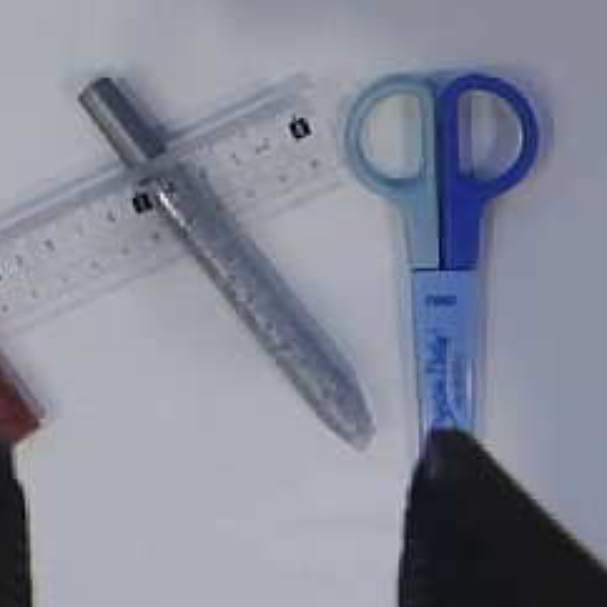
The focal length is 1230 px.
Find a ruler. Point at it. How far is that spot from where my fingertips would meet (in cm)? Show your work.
Where the fingertips would meet: at (208, 469), depth ≈ 12.1 cm
Ruler: at (96, 234), depth ≈ 35.5 cm
Forward = object depth - fingertip depth = 35.5 - 12.1 = 23.4 cm
Right of the fingertips ≈ -3.5 cm
Down from the fingertips ≈ -1.9 cm
Total distance = sqrt(forward^2 + right^2 + down^2) = sqrt(23.4^2 + (-3.5)^2 + (-1.9)^2) = 23.7 cm
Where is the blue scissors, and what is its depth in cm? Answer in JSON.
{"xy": [442, 201], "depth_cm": 34.8}
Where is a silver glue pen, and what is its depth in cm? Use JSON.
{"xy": [219, 244], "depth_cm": 35.2}
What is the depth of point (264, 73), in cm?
36.1
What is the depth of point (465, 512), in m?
0.098
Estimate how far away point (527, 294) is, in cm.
35.2
